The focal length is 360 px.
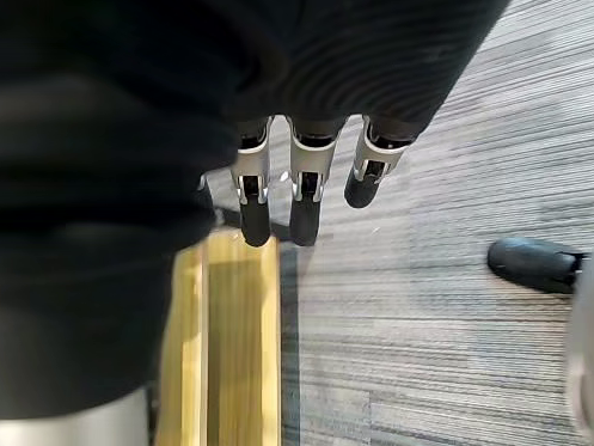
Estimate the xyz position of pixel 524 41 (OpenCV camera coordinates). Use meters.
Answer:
(0.326, -0.260, 0.552)

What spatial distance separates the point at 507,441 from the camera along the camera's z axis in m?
0.481

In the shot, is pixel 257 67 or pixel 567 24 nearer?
pixel 257 67

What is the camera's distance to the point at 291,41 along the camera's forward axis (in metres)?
0.058

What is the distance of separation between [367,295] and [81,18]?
0.612m

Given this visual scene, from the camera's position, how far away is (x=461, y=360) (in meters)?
0.526

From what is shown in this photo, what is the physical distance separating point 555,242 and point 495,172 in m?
0.123

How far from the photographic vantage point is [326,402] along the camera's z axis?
62.5 centimetres

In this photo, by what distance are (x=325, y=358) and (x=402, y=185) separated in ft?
1.080

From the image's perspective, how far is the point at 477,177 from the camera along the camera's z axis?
55.2 centimetres

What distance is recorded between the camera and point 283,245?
28.27 inches

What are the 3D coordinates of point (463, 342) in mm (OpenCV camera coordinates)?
(244, 177, 529)

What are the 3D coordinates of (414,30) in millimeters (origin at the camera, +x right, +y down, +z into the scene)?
(19, -31, 62)

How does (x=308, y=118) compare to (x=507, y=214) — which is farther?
(x=507, y=214)

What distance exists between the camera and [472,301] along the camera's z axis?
53.0 cm

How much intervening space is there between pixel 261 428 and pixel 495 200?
1.670 feet

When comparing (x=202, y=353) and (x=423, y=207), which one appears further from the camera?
(x=423, y=207)

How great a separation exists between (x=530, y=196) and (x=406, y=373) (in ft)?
1.034

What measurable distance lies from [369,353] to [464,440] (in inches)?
6.98

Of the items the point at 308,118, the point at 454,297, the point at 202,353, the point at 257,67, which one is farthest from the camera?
the point at 454,297

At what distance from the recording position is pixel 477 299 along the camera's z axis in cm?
52.8

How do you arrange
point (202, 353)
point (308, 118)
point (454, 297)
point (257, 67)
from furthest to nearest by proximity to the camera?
point (454, 297), point (202, 353), point (308, 118), point (257, 67)

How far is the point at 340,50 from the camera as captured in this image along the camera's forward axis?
0.064 m
